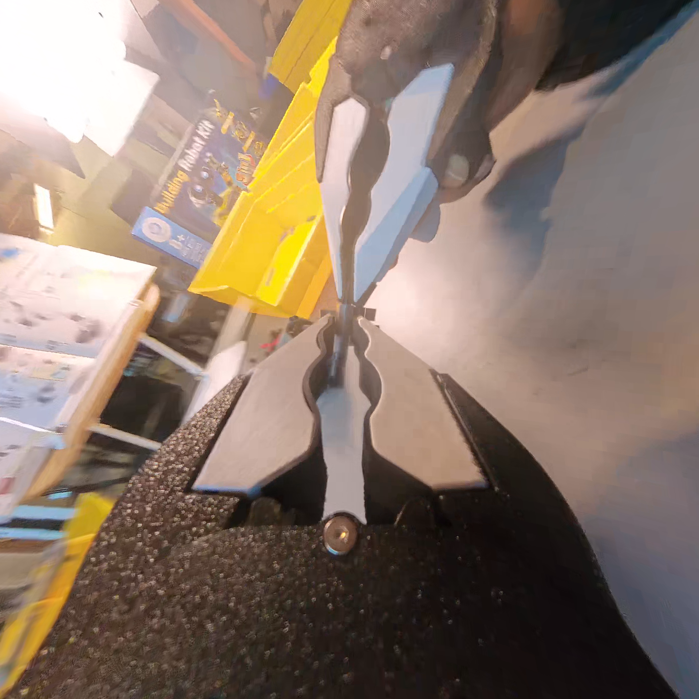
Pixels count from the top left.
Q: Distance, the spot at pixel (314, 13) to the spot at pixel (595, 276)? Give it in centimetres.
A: 96.2 cm.
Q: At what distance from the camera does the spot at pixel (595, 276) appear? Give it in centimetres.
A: 14.8 cm.
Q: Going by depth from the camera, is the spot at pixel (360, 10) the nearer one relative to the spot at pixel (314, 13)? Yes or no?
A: Yes.
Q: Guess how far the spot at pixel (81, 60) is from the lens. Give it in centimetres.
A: 49.8 cm.
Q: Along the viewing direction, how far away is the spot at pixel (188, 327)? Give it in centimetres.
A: 224.0 cm.
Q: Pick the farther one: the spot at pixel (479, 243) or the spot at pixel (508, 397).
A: The spot at pixel (479, 243).
